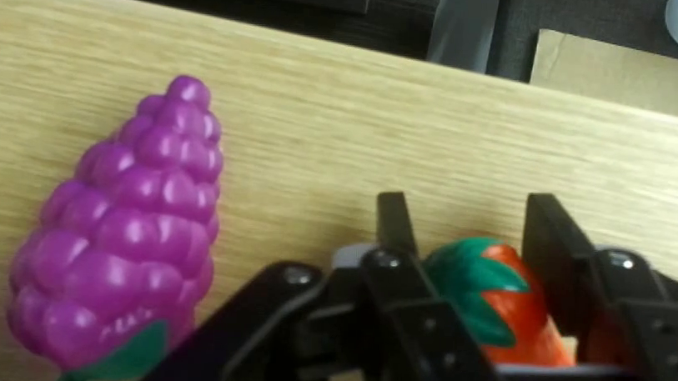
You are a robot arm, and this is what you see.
What's the distance from my viewpoint to the strawberry-like toy at (494, 298) in meters? Digits only. -> 0.142
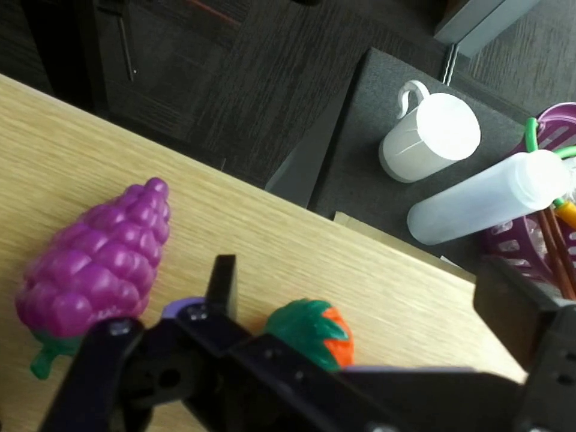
What's the distance from my viewpoint to the surface at (67, 330) in meters? Digits only. -> 0.145
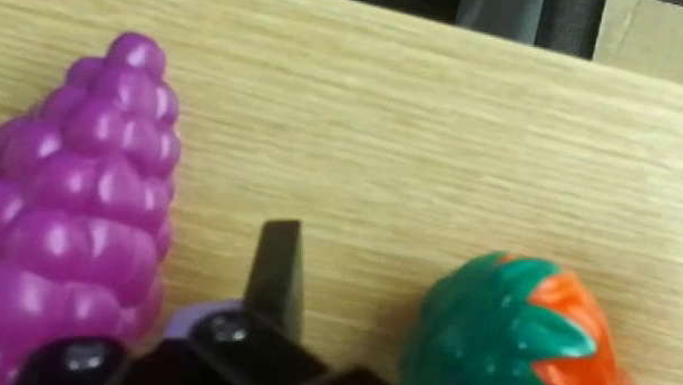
What's the distance from my viewpoint to the grapes at (48, 225) in meters? Digits only. -> 0.141
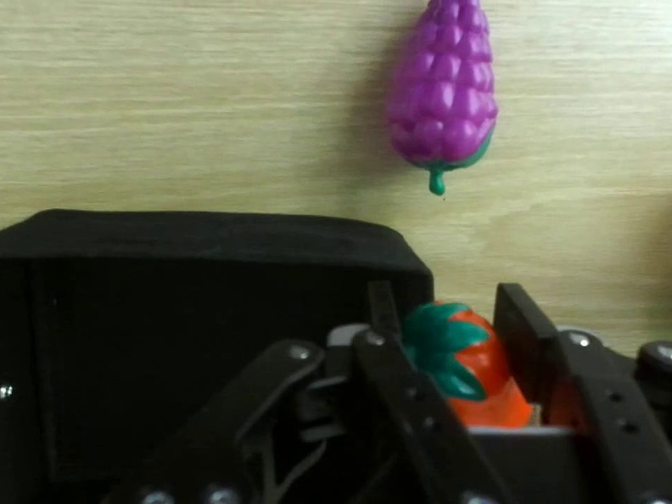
What's the distance from my viewpoint to the desk at (152, 141) in meters? Digits only. -> 0.231
